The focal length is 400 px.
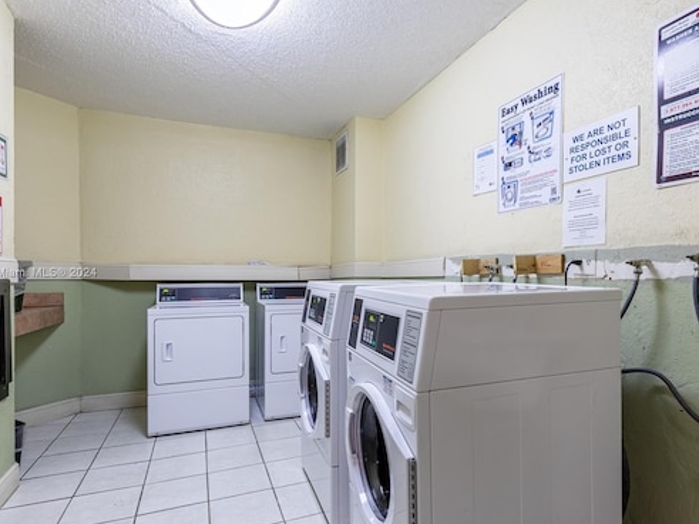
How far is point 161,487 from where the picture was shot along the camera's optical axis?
2.17 metres

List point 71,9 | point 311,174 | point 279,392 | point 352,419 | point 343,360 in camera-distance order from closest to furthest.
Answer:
point 352,419
point 343,360
point 71,9
point 279,392
point 311,174

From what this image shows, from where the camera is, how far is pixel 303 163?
13.2 ft

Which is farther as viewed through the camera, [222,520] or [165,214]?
[165,214]

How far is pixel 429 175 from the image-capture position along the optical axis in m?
2.77

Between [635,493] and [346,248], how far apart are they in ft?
8.67

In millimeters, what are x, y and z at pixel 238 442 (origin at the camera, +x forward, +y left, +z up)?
(2744, 753, -1238)

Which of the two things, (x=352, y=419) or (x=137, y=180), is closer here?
(x=352, y=419)

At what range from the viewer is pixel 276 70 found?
266 cm

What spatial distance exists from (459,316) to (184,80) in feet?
8.76

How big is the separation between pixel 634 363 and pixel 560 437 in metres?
0.56

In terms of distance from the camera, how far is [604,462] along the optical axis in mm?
1200

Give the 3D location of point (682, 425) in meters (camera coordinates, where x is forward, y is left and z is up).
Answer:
(1.28, -1.13, -0.55)

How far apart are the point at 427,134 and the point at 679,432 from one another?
218 cm

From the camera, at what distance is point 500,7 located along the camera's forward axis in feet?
6.55

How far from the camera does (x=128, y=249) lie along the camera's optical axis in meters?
3.50

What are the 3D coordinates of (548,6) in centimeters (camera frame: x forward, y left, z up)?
(180, -91, 116)

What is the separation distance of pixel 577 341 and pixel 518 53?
1.52 meters

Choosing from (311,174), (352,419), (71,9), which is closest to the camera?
(352,419)

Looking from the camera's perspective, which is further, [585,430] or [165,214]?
[165,214]

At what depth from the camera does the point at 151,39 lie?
2352mm

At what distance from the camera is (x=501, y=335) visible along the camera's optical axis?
43.1 inches

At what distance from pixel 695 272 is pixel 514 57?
4.44ft
